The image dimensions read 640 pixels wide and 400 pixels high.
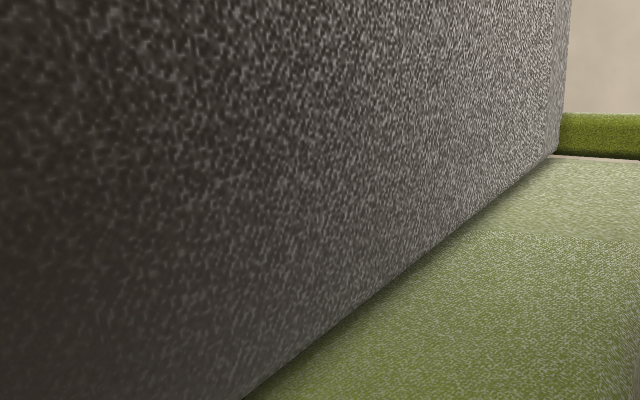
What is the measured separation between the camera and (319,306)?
639 mm

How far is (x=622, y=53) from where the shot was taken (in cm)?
194.0

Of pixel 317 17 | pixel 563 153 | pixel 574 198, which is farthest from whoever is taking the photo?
pixel 563 153

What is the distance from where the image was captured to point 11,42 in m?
0.319

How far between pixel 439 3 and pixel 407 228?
37.9 cm

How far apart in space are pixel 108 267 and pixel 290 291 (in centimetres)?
24.3

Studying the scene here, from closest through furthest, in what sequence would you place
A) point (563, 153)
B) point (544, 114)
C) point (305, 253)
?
point (305, 253)
point (544, 114)
point (563, 153)

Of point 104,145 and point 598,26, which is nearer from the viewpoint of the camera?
point 104,145

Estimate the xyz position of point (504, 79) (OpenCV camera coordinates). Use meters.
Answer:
(0.425, -0.278, 1.112)

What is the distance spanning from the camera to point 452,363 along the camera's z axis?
62.7 centimetres

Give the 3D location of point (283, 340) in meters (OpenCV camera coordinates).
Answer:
(-0.044, 0.171, 0.588)

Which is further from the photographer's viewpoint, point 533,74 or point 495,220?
point 533,74

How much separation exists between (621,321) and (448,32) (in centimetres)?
53.9

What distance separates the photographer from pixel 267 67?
507mm

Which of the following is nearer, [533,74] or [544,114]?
[533,74]

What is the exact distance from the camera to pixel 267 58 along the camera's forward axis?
50.6cm

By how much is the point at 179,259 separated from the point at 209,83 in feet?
0.546

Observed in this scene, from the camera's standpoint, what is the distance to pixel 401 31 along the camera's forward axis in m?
0.716

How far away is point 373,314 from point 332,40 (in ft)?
1.364

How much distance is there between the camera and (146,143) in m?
0.407

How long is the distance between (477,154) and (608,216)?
1.142 feet

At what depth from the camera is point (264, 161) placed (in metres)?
0.522

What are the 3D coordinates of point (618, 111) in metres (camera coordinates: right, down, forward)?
(1.239, -0.367, 2.002)
